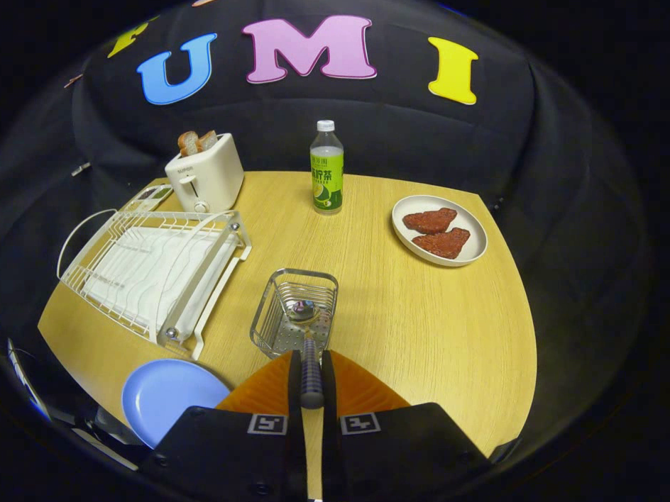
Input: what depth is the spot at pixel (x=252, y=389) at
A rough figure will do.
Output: Roughly 8 centimetres
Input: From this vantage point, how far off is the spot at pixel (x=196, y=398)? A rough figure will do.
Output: Roughly 19 centimetres
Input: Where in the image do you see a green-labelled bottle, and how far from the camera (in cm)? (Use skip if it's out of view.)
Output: (x=327, y=171), 39 centimetres
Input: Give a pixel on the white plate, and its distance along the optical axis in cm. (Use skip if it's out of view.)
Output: (x=468, y=252), 38 centimetres
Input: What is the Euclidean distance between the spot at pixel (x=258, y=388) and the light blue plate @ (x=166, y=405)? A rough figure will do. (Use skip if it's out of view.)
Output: Roughly 25 centimetres
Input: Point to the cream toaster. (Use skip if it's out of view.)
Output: (x=206, y=177)
